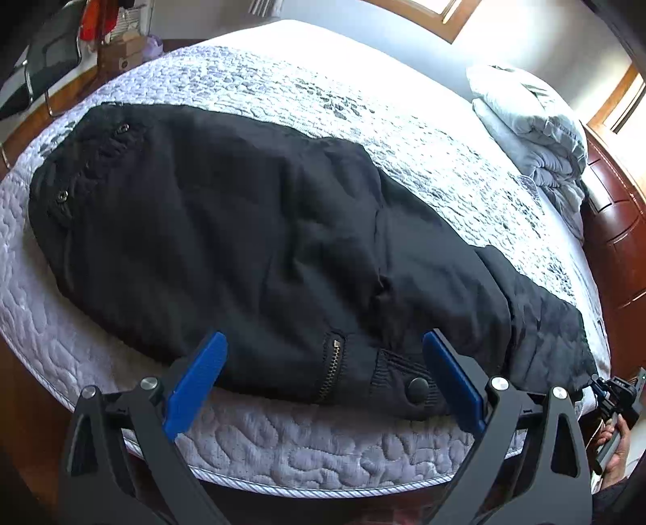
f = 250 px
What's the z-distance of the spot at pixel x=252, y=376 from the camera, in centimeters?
12.7 centimeters
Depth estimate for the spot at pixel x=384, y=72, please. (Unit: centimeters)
73.9 centimeters
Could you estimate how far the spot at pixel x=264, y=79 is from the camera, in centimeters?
35.8 centimeters
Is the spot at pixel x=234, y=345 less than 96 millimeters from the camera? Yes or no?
No
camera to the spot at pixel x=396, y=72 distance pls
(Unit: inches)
31.9 inches
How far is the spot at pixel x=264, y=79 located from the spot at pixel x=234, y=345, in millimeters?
460 millimeters
